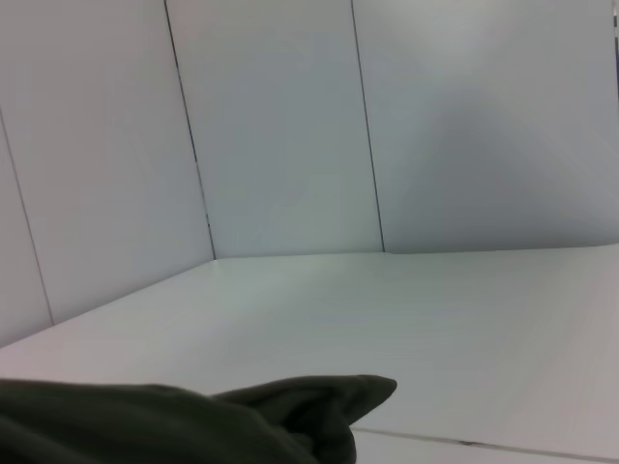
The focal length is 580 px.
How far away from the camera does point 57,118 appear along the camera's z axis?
956 millimetres

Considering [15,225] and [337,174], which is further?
[337,174]

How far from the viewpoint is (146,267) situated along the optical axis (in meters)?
1.110

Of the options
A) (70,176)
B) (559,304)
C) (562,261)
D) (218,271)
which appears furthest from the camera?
(218,271)

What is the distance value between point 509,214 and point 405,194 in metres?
0.173

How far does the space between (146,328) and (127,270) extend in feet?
0.861

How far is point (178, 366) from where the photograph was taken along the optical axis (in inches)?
26.04

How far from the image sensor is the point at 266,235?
1177 mm

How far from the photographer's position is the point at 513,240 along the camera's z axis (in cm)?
93.9

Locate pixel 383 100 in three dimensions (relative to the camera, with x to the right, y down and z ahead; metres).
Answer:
(0.115, -0.224, 0.984)

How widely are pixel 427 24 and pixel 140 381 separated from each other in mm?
668

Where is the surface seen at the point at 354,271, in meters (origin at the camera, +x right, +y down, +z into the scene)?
(0.066, 0.063, 0.964)

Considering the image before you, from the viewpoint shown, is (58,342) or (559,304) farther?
(58,342)

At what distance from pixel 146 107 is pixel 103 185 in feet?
0.590

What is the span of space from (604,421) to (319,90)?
2.485 feet

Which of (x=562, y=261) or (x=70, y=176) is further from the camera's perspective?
(x=70, y=176)

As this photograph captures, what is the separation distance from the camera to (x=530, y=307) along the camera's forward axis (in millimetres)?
668

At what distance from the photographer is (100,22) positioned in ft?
3.359

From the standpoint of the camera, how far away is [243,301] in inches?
35.19

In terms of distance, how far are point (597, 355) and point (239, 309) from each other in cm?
48.9

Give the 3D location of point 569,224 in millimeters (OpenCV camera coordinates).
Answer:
(384, -13, 892)

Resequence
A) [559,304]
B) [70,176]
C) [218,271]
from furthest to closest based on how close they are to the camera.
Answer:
[218,271] → [70,176] → [559,304]

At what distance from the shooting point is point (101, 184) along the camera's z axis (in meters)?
1.025
